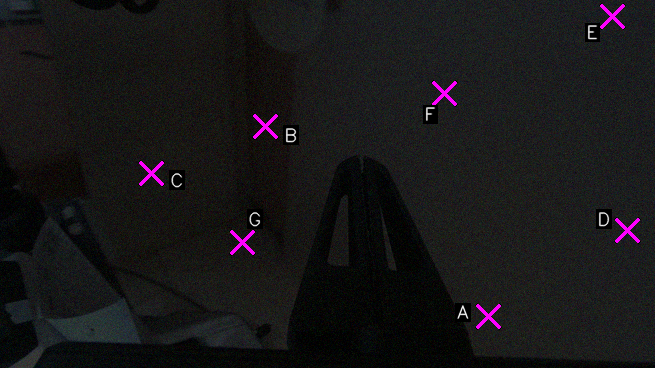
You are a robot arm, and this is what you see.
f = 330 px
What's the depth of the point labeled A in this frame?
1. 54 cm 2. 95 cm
1
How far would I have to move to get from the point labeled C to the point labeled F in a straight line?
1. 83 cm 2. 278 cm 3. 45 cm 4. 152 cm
1
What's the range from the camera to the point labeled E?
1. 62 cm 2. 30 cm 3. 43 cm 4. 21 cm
2
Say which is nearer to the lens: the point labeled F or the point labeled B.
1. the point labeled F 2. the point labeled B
1
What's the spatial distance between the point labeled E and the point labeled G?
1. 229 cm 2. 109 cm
2
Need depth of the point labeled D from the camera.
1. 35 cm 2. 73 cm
1
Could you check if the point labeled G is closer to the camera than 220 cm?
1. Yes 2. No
1
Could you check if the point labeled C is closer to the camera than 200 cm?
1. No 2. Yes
2
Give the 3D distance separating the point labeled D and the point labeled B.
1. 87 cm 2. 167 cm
1
